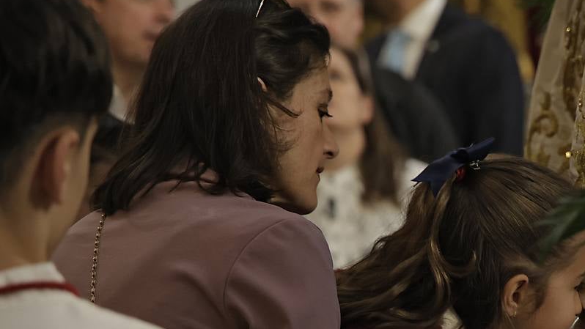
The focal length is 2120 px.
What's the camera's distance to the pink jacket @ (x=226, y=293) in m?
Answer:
2.10
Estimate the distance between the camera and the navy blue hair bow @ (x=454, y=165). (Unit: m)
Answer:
2.32
